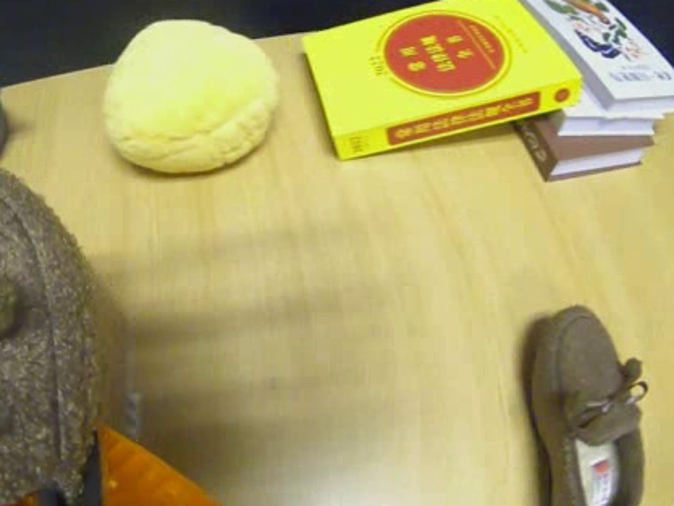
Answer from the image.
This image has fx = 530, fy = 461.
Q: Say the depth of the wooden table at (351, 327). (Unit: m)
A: approximately 0.429 m
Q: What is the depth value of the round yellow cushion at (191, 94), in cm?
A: approximately 41.4 cm
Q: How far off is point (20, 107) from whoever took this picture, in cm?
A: approximately 53.8 cm
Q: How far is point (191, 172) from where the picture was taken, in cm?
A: approximately 47.6 cm
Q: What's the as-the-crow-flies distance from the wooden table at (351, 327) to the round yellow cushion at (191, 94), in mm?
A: approximately 254 mm
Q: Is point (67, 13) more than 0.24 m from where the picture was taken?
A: yes
